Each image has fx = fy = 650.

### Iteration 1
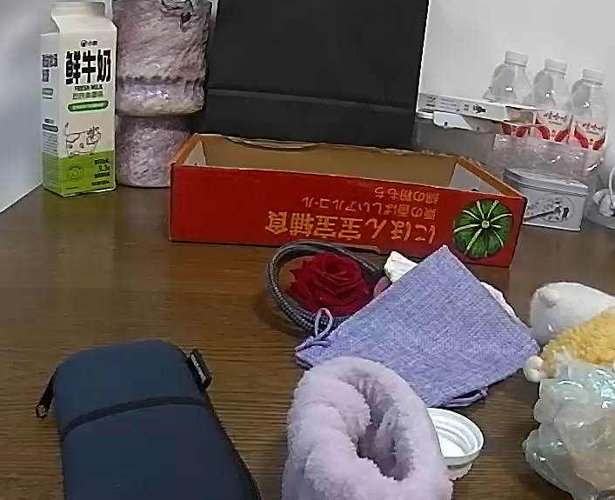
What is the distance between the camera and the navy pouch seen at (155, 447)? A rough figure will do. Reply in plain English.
It's roughly 238 mm from the lens.

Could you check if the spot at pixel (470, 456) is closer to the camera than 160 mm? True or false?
false

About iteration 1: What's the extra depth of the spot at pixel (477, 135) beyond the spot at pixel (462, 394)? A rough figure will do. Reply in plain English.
by 465 mm


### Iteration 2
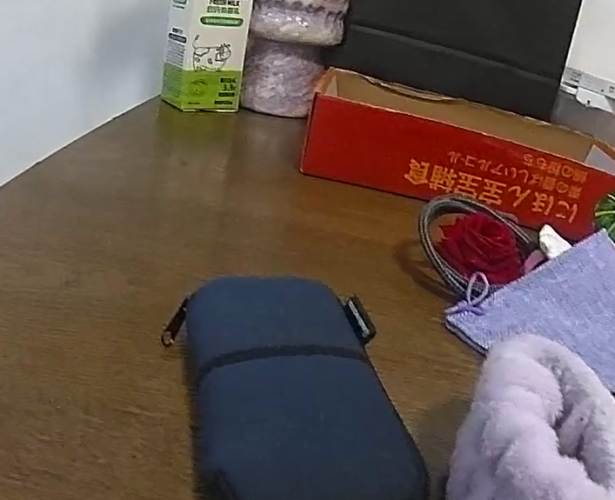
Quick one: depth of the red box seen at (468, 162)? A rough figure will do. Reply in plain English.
Maybe 532 mm.

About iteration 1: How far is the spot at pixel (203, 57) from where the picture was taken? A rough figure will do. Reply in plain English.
I'd estimate 782 mm.

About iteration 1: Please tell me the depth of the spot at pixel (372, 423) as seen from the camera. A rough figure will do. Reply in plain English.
Close to 247 mm.

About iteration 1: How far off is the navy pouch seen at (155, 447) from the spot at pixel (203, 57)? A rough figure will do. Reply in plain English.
About 634 mm.

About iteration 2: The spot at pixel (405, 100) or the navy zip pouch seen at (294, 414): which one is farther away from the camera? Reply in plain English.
The spot at pixel (405, 100) is the farther one.

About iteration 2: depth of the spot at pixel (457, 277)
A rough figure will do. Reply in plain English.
368 mm from the camera.

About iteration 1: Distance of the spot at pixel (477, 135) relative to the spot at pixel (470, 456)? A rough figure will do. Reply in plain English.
Just about 606 mm.

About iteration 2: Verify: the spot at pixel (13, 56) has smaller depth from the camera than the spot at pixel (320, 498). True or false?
false

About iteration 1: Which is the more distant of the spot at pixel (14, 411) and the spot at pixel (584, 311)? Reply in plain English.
The more distant is the spot at pixel (584, 311).

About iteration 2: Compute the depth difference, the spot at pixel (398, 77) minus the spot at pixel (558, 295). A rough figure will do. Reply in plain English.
By about 376 mm.

